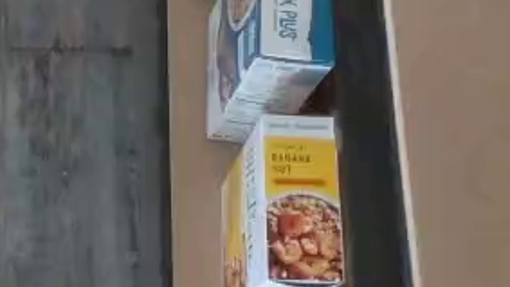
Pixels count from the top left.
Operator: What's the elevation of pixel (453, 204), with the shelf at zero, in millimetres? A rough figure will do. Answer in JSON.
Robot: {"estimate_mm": 0}
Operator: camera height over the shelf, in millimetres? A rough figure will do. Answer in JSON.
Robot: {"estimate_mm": 328}
